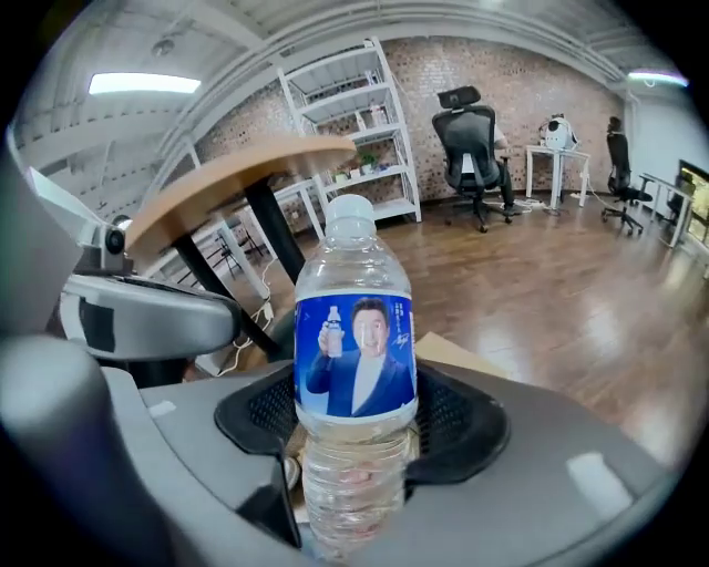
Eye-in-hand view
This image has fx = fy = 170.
Find the depth of the bottle at pixel <355, 367>. (in inches) Tell me briefly.

It's about 2.1 in away.

closest to cam between point <306, 214> and point <427, 261>? Tell me briefly.

The nearer one is point <427, 261>.

Please determine how far apart point <270, 199> and the bottle at pixel <355, 367> are. (in inches) Tell me briefly.

roughly 18.8 in

What is the distance between point <490, 263> and point <347, 142>, measured point to point? (in inches) Tell me briefly.

They're about 43.0 in apart.

Say which is nearer to the lens: point <490, 263> or point <270, 199>. Tell me briefly.

I'd say point <270, 199>.

How far apart are point <306, 249> and point <431, 229> in real space, point to point? (in inches) Tell me briefly.

Approximately 56.8 in.

